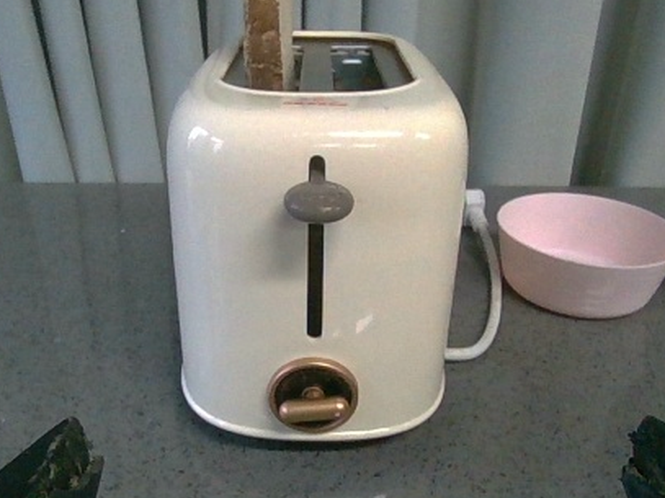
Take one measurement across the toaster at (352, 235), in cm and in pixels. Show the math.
True size ≈ 11.7 cm
Endpoints: (172, 235), (458, 235)
Size in the image = 458 - 172 = 286 px
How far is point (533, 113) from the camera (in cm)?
58.9
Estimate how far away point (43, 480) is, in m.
0.08
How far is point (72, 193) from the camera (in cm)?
60.1
